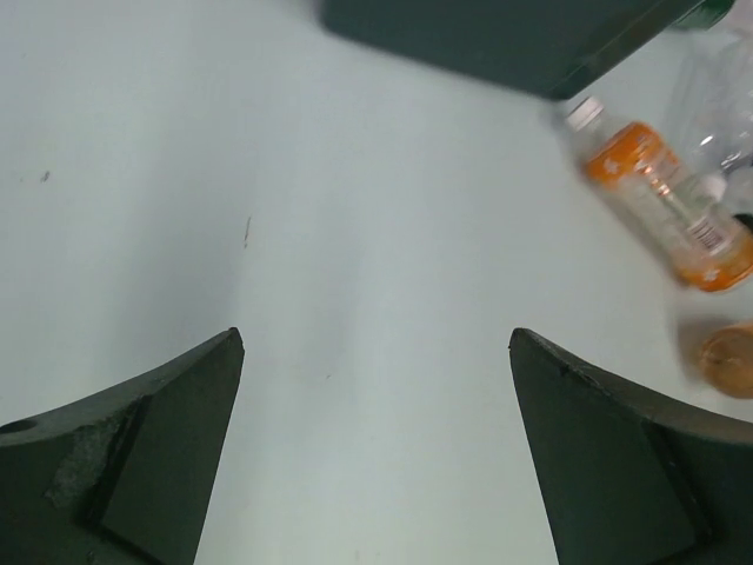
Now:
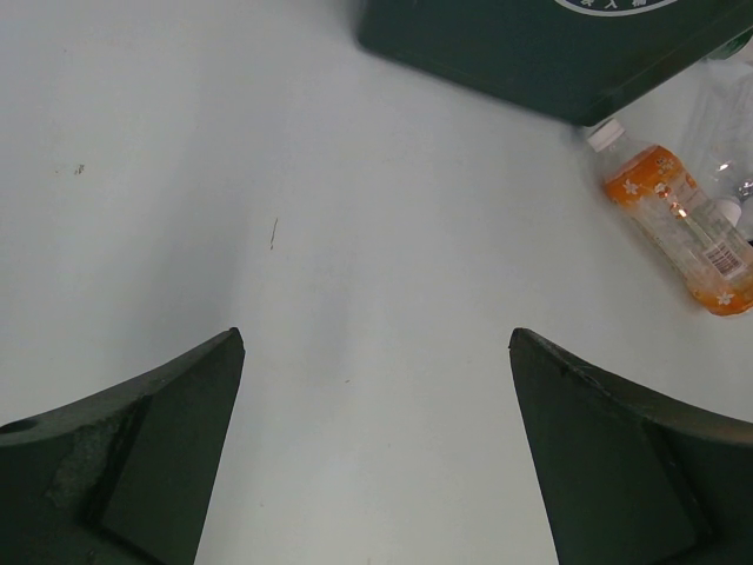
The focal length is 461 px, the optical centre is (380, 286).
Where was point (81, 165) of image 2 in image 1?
[47, 172]
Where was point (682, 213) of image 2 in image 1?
[664, 190]
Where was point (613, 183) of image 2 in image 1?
[594, 162]
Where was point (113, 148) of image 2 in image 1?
[78, 153]
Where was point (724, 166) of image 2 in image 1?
[708, 140]
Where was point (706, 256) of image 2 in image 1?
[690, 232]
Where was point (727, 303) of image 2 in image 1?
[713, 279]
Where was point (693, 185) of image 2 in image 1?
[674, 161]
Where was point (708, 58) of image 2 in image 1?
[688, 27]
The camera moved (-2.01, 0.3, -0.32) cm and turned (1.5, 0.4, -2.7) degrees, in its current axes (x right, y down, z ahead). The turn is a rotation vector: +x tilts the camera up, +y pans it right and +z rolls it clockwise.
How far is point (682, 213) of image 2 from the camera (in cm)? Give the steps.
Match in image 1: (664, 190)
Lens distortion: small
With the camera's turn undone = (664, 190) rotated by (-1.5, -0.4, 2.7) degrees = (662, 216)
Parallax in x = 662 - 682 = -20 px
Pixels from centre = 662 - 380 = 282 px
Depth = (focal length * move right - pixels from centre * move ahead) / parallax = (461 * (-2.01) - 282 * (-0.32)) / (-20) = (-926.61 - (-90.24)) / (-20) = -836.37 / (-20) = 41.8 cm
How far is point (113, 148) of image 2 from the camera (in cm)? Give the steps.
Match in image 1: (78, 153)
Lens distortion: small
With the camera's turn undone = (78, 153) rotated by (-1.5, -0.4, 2.7) degrees = (82, 151)
Parallax in x = 82 - 113 = -31 px
Pixels from centre = 82 - 380 = -298 px
Depth = (focal length * move right - pixels from centre * move ahead) / parallax = (461 * (-2.01) - (-298) * (-0.32)) / (-31) = (-926.61 - 95.36) / (-31) = -1021.97 / (-31) = 33.0 cm
